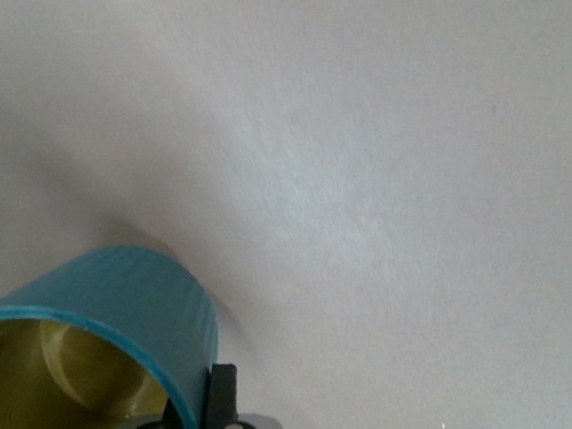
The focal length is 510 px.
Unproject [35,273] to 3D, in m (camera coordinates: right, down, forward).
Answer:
(-0.109, 0.026, 0.214)

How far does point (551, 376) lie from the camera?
260 millimetres

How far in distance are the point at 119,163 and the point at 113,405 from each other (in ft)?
0.33

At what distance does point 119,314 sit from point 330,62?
147 millimetres

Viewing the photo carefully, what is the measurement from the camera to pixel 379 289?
0.24 meters

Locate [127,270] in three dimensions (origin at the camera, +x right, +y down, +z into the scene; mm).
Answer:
(-54, 19, 171)

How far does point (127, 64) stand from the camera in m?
0.21

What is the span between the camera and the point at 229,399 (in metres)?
0.14

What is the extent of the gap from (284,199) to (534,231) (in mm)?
119

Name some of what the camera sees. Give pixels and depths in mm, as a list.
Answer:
- cup [78,378]: 200 mm

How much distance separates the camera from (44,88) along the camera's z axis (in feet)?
0.67

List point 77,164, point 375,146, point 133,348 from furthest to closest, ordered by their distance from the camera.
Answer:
point 375,146 > point 77,164 > point 133,348

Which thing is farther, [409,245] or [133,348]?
[409,245]

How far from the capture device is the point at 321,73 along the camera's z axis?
0.22m

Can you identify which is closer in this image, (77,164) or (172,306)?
(172,306)

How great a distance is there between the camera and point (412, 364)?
24.8 cm

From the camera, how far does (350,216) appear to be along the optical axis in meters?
0.23

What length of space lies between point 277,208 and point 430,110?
81 mm
